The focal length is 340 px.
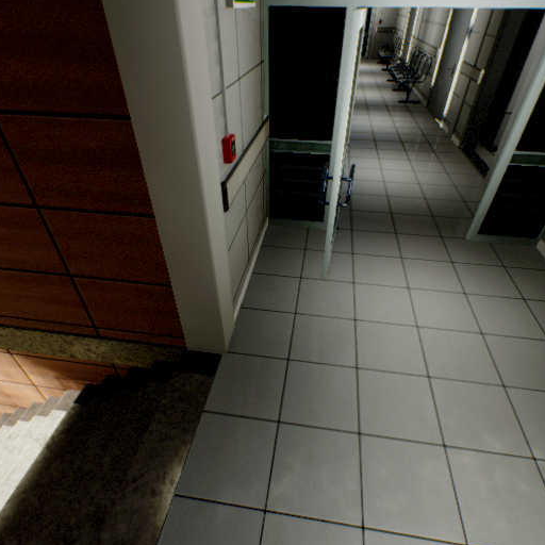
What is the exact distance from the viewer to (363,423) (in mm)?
2085

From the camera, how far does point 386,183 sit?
5080mm

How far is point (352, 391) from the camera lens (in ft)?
7.45

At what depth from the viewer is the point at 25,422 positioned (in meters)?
3.37

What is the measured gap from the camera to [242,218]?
2.82m

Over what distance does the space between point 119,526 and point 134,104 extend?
6.65ft

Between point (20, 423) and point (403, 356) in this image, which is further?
point (20, 423)

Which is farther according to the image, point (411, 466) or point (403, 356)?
point (403, 356)

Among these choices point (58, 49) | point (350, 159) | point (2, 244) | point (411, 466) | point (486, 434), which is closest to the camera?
point (58, 49)

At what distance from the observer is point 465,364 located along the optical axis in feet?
8.04

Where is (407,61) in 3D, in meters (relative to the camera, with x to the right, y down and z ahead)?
(4.53, -7.06, 11.91)

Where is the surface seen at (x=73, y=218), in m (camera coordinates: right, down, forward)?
(-1.16, -0.31, 2.03)

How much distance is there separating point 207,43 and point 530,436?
2859 millimetres

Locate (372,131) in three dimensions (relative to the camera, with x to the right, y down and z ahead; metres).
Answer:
(2.05, -2.88, 7.21)

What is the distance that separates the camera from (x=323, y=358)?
8.20 feet

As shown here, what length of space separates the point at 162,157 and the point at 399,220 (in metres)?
3.25

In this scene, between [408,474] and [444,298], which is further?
[444,298]

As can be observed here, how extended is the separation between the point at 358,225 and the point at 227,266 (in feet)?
7.41

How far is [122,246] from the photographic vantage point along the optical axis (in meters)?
2.09

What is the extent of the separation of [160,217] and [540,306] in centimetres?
321

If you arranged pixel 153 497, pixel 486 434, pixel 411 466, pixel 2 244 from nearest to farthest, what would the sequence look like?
pixel 153 497
pixel 411 466
pixel 486 434
pixel 2 244

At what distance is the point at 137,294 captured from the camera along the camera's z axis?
7.63 feet

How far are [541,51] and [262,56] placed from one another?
10.3 feet
